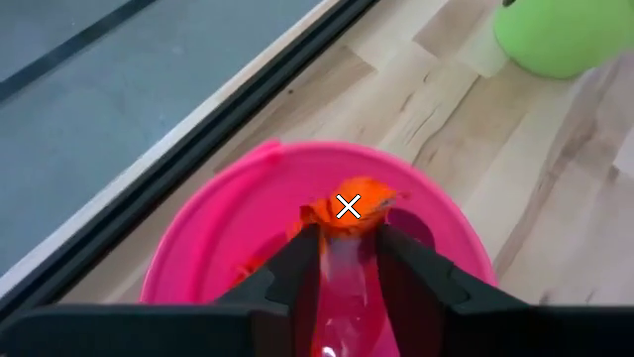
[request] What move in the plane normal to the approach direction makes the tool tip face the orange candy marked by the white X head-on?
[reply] Shift 0.0 cm to the left and 1.1 cm up.
